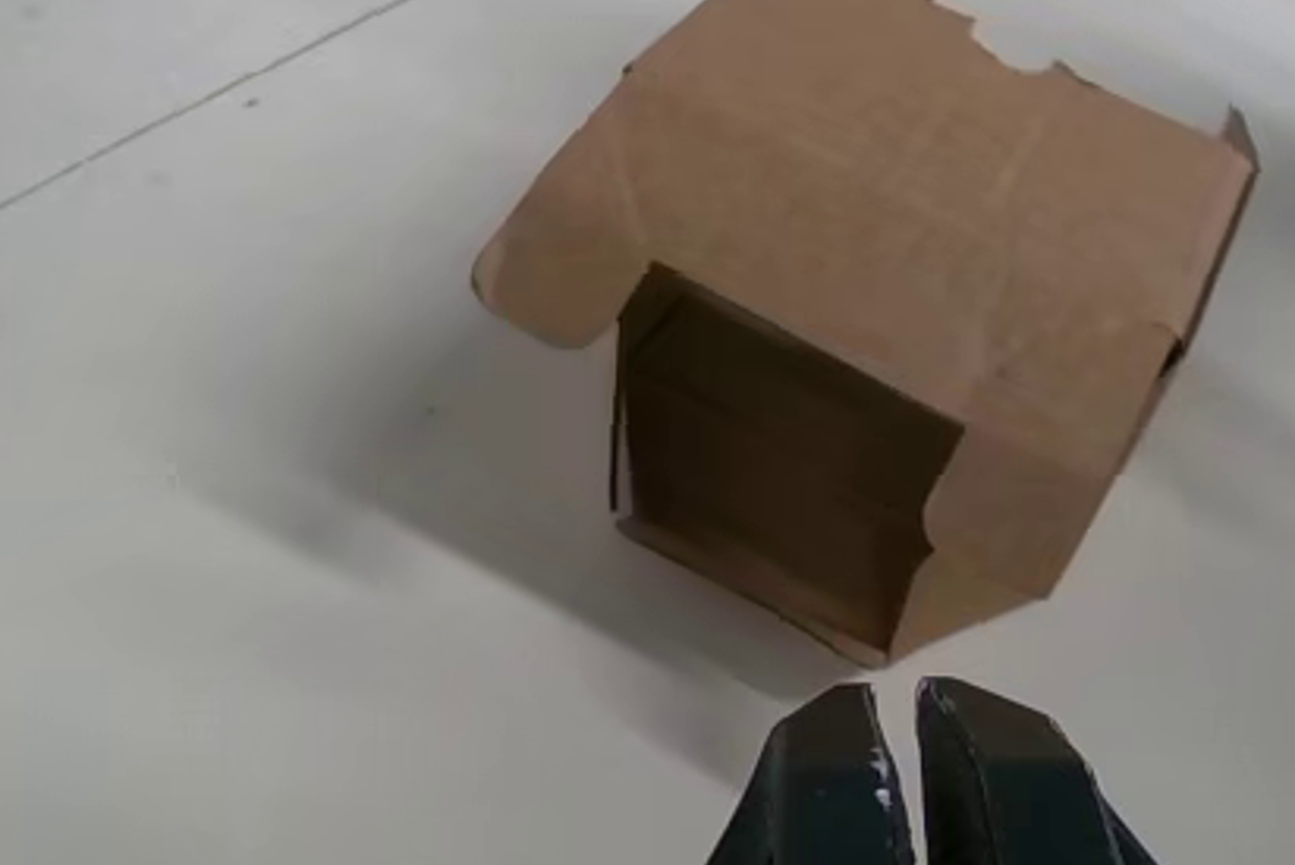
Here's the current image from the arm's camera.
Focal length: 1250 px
1. How wide is the box @ x=900, y=272, so I know how far to open the claw?
9.1cm
